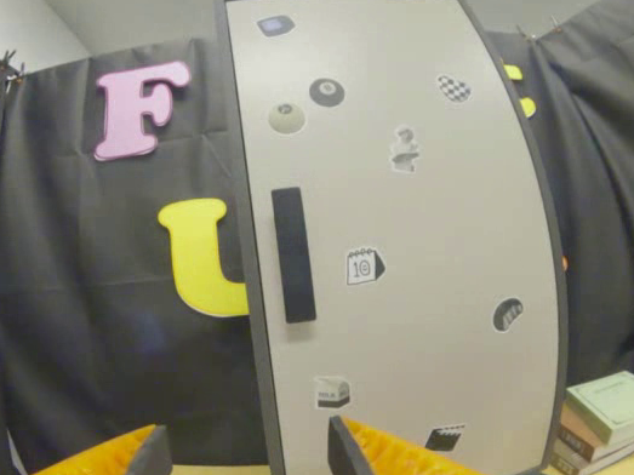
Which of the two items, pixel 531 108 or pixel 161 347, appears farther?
pixel 531 108

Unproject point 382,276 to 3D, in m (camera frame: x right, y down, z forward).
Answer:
(0.073, 0.049, 0.421)

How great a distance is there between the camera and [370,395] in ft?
1.327

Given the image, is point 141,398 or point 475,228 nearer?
point 475,228

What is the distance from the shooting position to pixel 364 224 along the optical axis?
1.402 feet

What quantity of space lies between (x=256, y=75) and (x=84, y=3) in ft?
8.053

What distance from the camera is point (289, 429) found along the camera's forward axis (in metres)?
0.399

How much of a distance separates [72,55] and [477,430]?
3.015 metres

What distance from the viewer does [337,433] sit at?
134 mm

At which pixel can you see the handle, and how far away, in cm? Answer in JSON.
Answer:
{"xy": [296, 253], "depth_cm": 40.5}

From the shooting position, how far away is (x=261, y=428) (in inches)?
33.59

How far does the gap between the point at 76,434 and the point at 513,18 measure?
3.497 metres

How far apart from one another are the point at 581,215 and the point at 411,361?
85.7 cm

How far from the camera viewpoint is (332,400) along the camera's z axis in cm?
40.3

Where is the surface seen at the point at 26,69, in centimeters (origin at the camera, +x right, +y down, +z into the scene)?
(-103.6, -71.4, 99.8)

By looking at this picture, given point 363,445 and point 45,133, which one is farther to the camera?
point 45,133

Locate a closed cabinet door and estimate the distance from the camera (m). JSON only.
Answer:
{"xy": [410, 263], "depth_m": 0.424}

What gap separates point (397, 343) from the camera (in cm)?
41.2

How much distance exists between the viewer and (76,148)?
0.932 m
